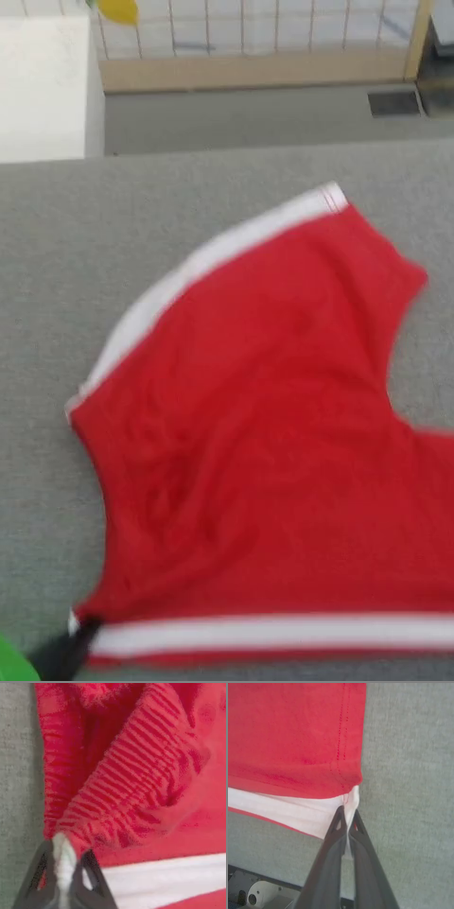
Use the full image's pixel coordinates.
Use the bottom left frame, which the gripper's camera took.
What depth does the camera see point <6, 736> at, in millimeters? around 129 mm
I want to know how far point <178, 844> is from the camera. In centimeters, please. around 16.6 cm
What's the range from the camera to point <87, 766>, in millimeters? around 139 mm
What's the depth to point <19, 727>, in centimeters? around 13.3 cm
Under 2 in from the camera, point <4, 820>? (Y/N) N
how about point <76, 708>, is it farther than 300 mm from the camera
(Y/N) N
